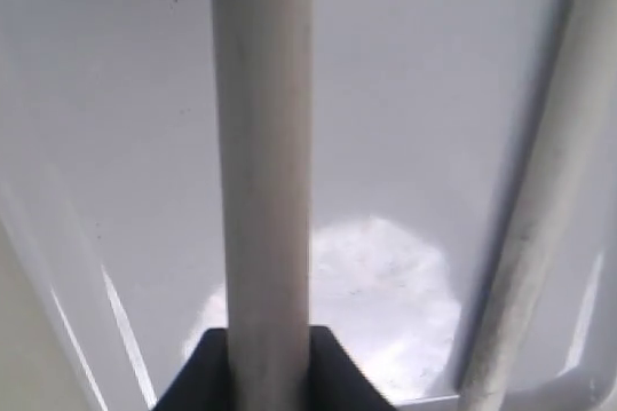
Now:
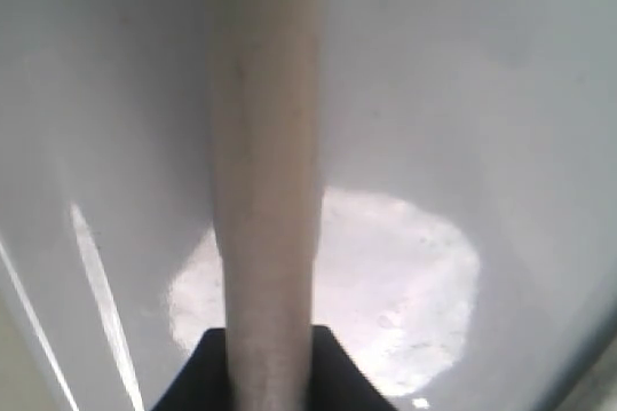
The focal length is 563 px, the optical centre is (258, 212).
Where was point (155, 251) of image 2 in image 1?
[143, 236]
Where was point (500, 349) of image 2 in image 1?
[419, 288]
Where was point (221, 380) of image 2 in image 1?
on the gripper
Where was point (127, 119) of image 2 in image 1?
[112, 136]
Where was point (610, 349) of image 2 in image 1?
[497, 272]
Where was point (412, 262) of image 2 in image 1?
[333, 221]
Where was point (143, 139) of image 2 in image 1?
[125, 149]
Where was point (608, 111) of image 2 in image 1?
[433, 89]
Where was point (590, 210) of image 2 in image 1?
[446, 162]
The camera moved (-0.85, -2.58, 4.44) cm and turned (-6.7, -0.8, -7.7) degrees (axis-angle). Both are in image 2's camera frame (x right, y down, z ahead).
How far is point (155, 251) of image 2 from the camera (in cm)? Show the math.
Match in image 1: (143, 236)
Lens distortion: small
Without the rotation = (143, 236) rotated by (6.7, 0.8, 7.7) degrees = (153, 155)
Shift in y = 155 - 251 = -96 px
Pixels from centre = 155 - 212 = -57 px
Depth = (focal length · move down - pixels from centre · move ahead) / shift = (563 · (-2.58) - (-57) · 4.44) / (-96) = (-1452.54 - (-253.08)) / (-96) = -1199.46 / (-96) = 12.5 cm
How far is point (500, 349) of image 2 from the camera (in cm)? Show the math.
Match in image 1: (419, 288)
Lens distortion: small
Without the rotation = (419, 288) rotated by (6.7, 0.8, 7.7) degrees = (419, 243)
Shift in y = 243 - 349 = -106 px
Pixels from centre = 243 - 212 = 31 px
Depth = (focal length · move down - pixels from centre · move ahead) / shift = (563 · (-2.58) - 31 · 4.44) / (-106) = (-1452.54 - 137.64) / (-106) = -1590.18 / (-106) = 15.0 cm
